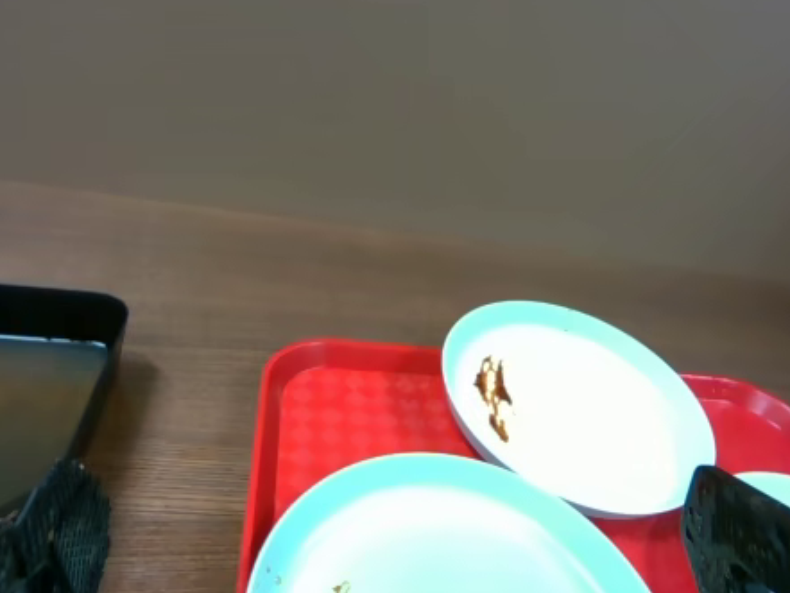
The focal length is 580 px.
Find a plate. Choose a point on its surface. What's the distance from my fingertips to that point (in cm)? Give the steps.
Where the fingertips would meet: pixel (390, 500), depth ~ 9.5 cm
Plate: pixel (423, 532), depth ~ 29.2 cm
Ahead = object depth - fingertip depth = 29.2 - 9.5 = 19.7 cm
Right of the fingertips ~ 1.4 cm
Down from the fingertips ~ 8.6 cm
Straight-line distance = sqrt(ahead**2 + right**2 + down**2) = sqrt(19.7**2 + 1.4**2 + 8.6**2) = 21.5 cm
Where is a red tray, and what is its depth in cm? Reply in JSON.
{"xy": [352, 393], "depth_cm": 37.9}
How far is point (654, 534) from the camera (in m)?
0.328
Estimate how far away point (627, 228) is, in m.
0.674
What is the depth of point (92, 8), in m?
0.488
